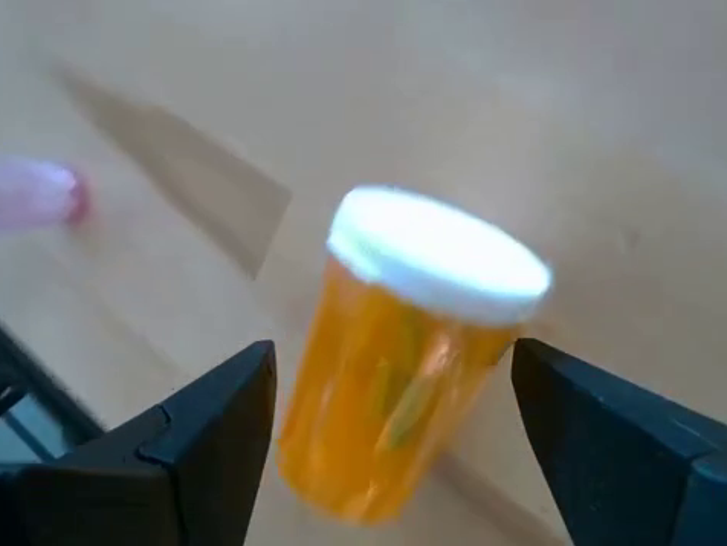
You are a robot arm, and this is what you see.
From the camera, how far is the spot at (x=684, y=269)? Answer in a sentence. It's 10.6 cm away.
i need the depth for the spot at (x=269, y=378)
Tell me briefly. Around 9.6 cm.
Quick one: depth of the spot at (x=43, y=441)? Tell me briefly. Roughly 22.6 cm.
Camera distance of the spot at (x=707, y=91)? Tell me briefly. Roughly 9.9 cm.
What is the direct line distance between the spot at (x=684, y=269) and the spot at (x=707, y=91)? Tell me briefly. roughly 3.6 cm
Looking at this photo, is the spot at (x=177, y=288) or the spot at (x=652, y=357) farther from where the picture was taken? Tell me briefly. Farther: the spot at (x=177, y=288)
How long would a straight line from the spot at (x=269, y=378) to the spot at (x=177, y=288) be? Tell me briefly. roughly 9.1 cm
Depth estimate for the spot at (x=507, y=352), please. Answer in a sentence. That's 12.5 cm.
